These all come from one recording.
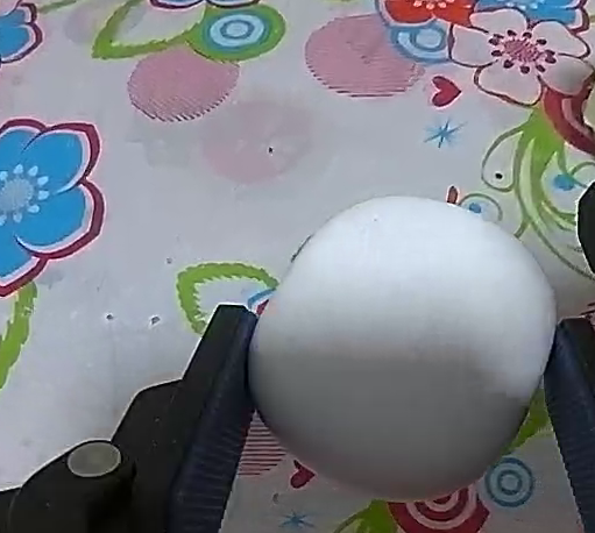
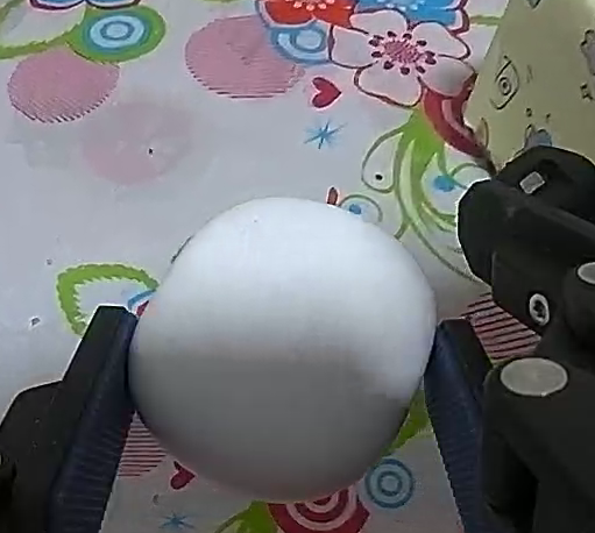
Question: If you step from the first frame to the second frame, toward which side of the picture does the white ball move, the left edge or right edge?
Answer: left edge

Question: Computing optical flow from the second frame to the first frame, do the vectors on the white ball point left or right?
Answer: right

